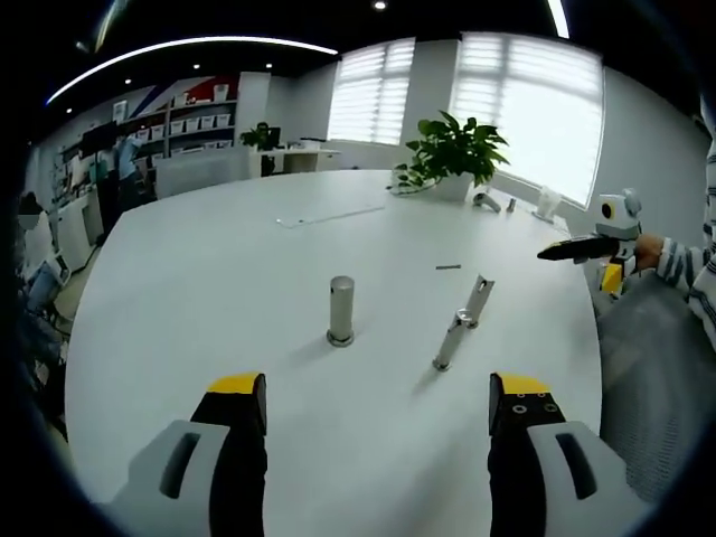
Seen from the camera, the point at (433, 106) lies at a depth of 228.7 centimetres.
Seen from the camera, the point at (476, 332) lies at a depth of 25.1 centimetres.
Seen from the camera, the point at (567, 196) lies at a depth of 164.5 centimetres.
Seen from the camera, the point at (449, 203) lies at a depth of 83.5 centimetres.
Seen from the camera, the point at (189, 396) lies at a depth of 13.0 centimetres.
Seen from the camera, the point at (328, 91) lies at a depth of 344.9 centimetres.
